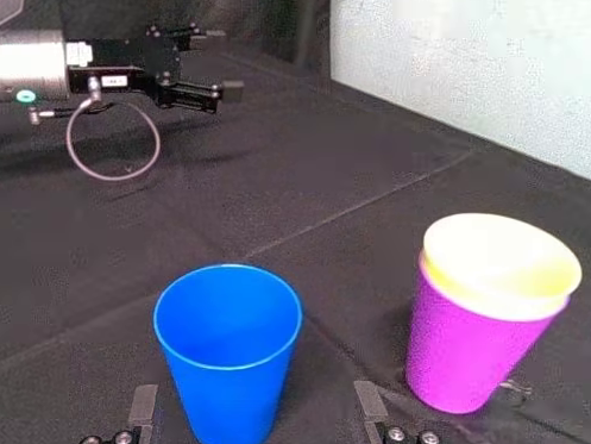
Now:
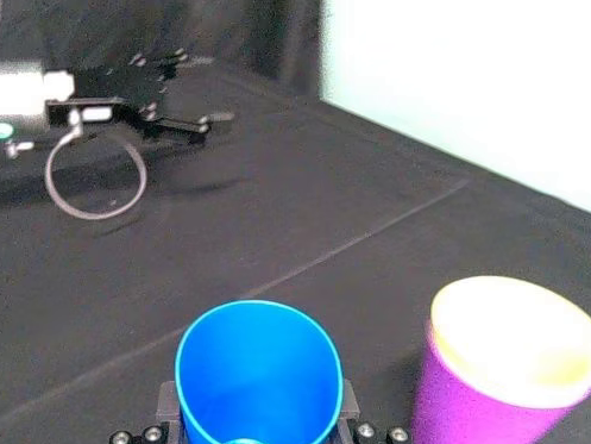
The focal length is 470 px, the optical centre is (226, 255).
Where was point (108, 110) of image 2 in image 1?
[125, 77]
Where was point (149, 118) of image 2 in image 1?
[164, 83]
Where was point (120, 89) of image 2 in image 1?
[137, 58]
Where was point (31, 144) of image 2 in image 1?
[53, 112]
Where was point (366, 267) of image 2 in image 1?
[370, 227]
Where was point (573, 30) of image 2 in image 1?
[586, 7]
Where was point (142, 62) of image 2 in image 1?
[157, 33]
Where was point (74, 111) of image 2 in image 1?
[93, 78]
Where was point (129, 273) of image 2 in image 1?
[143, 230]
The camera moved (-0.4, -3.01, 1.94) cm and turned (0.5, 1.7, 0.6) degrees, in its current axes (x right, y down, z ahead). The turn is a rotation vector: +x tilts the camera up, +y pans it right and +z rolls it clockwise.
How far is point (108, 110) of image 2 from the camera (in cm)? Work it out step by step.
In image 1: (125, 77)
Lens distortion: small
Corrected for the turn = (125, 77) rotated by (-0.5, -1.7, -0.6) degrees = (109, 82)
Disparity in y = 82 - 110 = -28 px
Pixels from centre = 82 - 255 = -173 px
Depth = (focal length * move down - pixels from centre * move ahead) / disparity = (470 * (-3.01) - (-173) * 1.94) / (-28) = (-1414.7 - (-335.62)) / (-28) = -1079.08 / (-28) = 38.5 cm
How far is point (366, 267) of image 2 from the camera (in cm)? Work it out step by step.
In image 1: (370, 227)
Lens distortion: small
Corrected for the turn = (370, 227) rotated by (-0.5, -1.7, -0.6) degrees = (355, 230)
Disparity in y = 230 - 267 = -37 px
Pixels from centre = 230 - 255 = -25 px
Depth = (focal length * move down - pixels from centre * move ahead) / disparity = (470 * (-3.01) - (-25) * 1.94) / (-37) = (-1414.7 - (-48.5)) / (-37) = -1366.2 / (-37) = 36.9 cm
